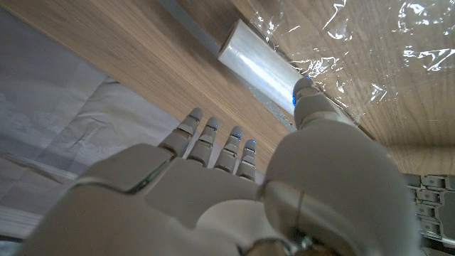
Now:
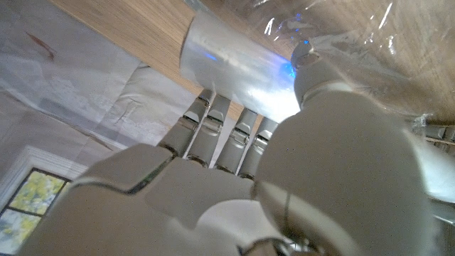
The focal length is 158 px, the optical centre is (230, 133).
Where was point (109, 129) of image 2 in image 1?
[60, 157]
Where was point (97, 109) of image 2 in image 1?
[42, 131]
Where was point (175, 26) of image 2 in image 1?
[162, 43]
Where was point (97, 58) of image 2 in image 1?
[48, 69]
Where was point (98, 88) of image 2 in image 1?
[47, 105]
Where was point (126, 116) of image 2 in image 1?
[86, 140]
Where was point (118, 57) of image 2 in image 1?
[78, 69]
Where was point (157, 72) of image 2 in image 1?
[128, 89]
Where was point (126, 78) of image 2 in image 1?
[88, 94]
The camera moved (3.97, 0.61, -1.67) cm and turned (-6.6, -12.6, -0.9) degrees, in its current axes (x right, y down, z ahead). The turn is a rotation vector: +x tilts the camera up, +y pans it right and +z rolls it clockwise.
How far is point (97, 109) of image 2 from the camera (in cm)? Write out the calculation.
Same point in image 1: (42, 131)
Lens distortion: small
With the camera's turn undone = (42, 131) rotated by (6.6, 12.6, 0.9) degrees = (109, 113)
Shift in x = 109 - 97 = 12 px
Pixels from centre = 109 - 230 = -121 px
Depth = (focal length * move right - pixels from centre * move ahead) / shift = (158 * 3.97 - (-121) * (-1.67)) / 12 = (627.26 - 202.07) / 12 = 425.19 / 12 = 35.4 cm
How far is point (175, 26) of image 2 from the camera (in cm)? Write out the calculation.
Same point in image 1: (162, 43)
Lens distortion: small, but non-square pixels can throw off triangulation
Depth: about 25.3 cm
